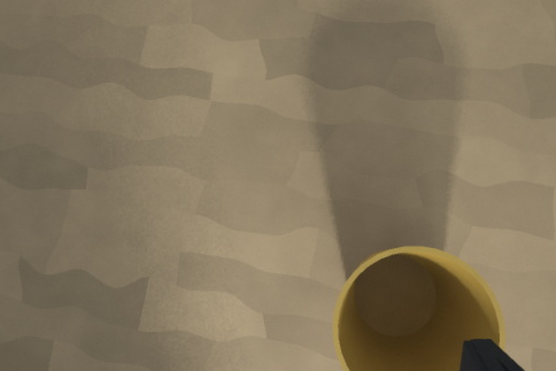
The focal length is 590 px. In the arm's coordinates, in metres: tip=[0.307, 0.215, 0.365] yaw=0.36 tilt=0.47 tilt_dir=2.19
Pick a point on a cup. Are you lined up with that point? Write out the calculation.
Cup: at (411, 323)
Going straight down, the gripper lands at: (292, 235)
Offset right in the picture ≈ 0.084 m
Offset up in the picture ≈ -0.064 m
Picture right, in the arm's axes = (cos(yaw), sin(yaw)) = (cos(0.36), sin(0.36)) = (0.936, 0.352)
Picture up, in the arm's axes = (-sin(yaw), cos(yaw)) = (-0.352, 0.936)
Move = offset right × picture right + offset up × picture up = 0.084 × (0.936, 0.352) + (-0.064) × (-0.352, 0.936) = (0.101, -0.030) m
New position = tip + move = (0.307, 0.215) + (0.101, -0.030) = (0.408, 0.185) m
Length of the move = √(0.101² + (-0.030)²) = 0.105 m
Lined up (within 0.02 m)? 0.105 ≥ 0.02, so no
